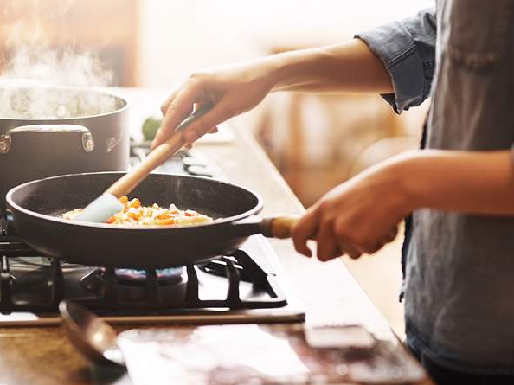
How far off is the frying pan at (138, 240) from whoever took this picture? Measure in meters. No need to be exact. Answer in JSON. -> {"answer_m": 1.4}
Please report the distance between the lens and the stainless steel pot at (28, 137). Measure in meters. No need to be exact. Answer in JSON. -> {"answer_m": 1.6}
